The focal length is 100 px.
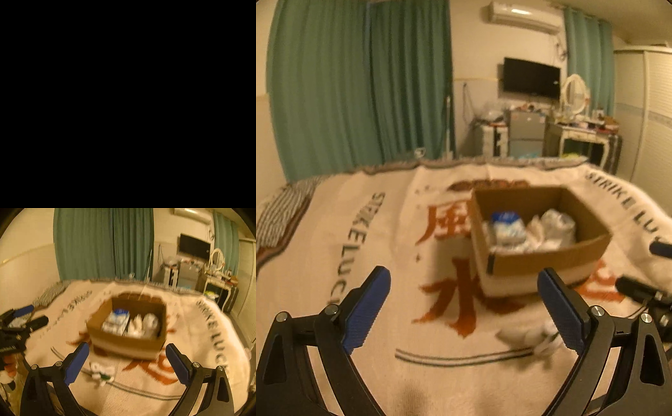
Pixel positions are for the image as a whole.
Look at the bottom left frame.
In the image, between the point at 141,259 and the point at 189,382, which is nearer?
the point at 189,382

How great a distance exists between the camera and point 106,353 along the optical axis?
302mm

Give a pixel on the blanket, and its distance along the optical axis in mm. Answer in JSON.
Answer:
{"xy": [200, 352], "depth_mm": 248}

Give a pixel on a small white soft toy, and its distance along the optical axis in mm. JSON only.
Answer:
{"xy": [102, 373], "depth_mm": 203}

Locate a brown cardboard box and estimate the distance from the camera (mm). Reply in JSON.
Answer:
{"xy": [125, 343], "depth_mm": 242}

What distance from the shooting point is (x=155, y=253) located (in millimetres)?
1819

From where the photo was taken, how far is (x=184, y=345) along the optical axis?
30.2cm

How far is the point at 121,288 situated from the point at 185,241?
6.229 feet

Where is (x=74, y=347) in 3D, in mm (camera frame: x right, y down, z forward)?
(-197, 131, 312)

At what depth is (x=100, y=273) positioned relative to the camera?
1.769 meters

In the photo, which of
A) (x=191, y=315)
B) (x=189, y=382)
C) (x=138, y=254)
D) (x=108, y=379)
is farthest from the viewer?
(x=138, y=254)

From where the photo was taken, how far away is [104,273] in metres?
1.891

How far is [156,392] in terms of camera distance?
0.194 meters

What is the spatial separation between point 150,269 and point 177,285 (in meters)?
0.729

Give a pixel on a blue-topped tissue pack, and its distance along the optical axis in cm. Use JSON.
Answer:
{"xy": [120, 315], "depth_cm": 34.4}

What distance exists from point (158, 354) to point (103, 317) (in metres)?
0.222

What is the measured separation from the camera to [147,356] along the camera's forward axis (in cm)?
25.9

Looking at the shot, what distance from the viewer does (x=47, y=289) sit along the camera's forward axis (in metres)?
0.667

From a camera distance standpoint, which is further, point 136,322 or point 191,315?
point 191,315

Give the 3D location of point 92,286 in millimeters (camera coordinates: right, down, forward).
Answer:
(-278, -205, 727)

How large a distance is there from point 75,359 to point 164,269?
6.296 ft
